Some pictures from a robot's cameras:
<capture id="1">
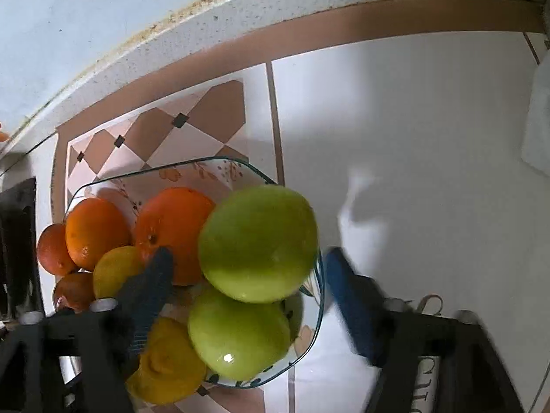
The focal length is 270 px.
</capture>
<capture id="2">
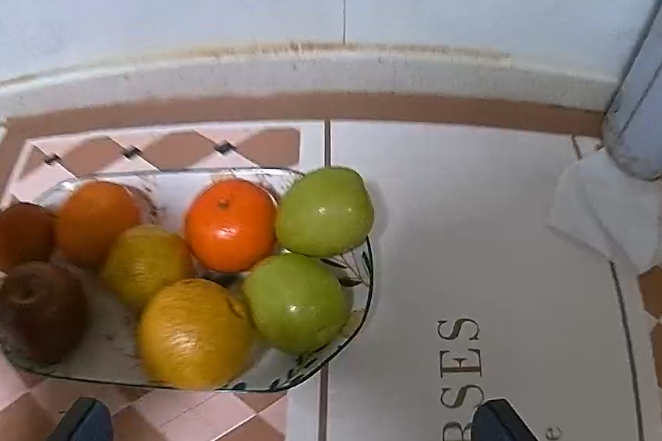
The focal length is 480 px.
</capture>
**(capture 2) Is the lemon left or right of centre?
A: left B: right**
A

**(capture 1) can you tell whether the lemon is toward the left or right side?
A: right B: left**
B

